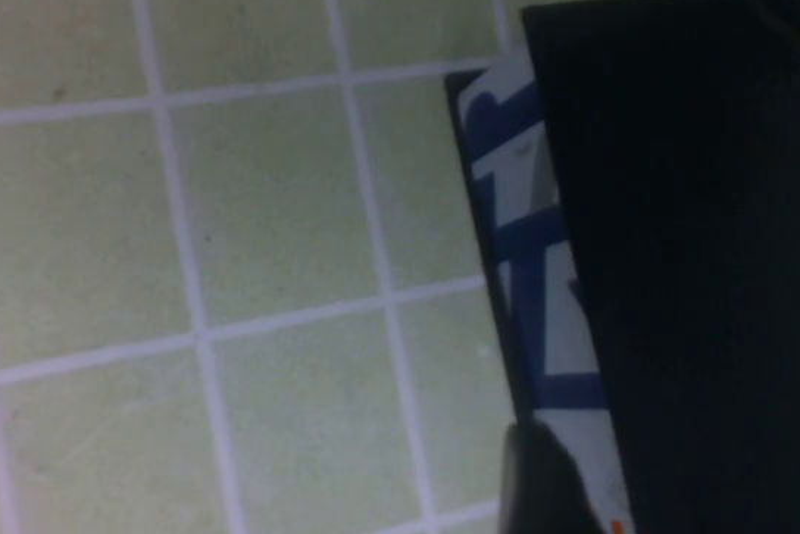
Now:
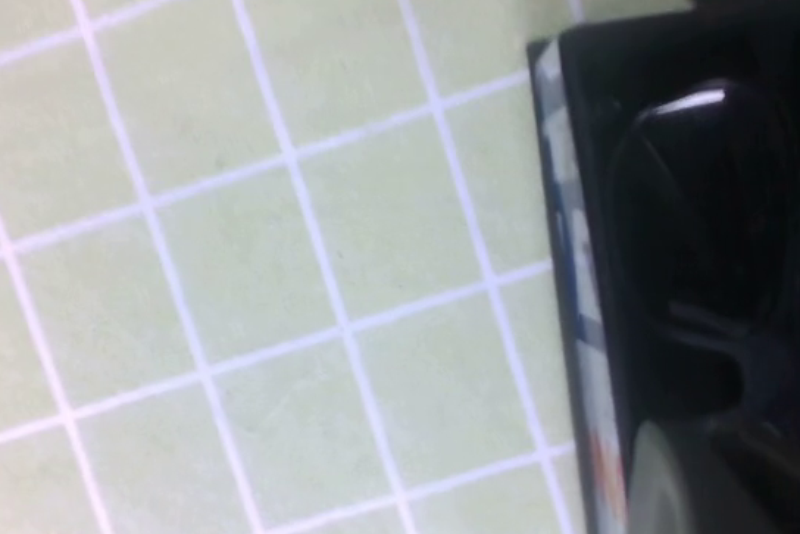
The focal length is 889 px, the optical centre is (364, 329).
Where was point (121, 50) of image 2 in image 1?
out of view
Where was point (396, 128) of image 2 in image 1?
[296, 95]
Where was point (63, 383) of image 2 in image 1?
out of view
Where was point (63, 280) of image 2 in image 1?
out of view
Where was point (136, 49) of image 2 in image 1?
out of view
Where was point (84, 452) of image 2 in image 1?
out of view
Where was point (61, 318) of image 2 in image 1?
out of view
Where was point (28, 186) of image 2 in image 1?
out of view
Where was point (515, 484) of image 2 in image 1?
out of view
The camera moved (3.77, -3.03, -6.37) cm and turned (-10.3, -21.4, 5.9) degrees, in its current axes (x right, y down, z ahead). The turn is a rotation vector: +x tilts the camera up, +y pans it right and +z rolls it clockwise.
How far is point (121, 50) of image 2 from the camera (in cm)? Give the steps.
Match in image 1: out of view, so can't triangulate
Depth by eye ≈ 23.2 cm
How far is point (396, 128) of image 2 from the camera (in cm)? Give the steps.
Match in image 1: (296, 95)
Lens distortion: small
Corrected for the turn = (296, 95) rotated by (10.3, 21.4, -5.9) degrees = (608, -110)
Disparity in y = -110 - 128 = -238 px
Pixels from centre = -110 - 329 = -439 px
Depth = (focal length · move down - pixels from centre · move ahead) / disparity = (889 · (-3.03) - (-439) · (-6.37)) / (-238) = (-2693.67 - 2796.43) / (-238) = -5490.1 / (-238) = 23.1 cm
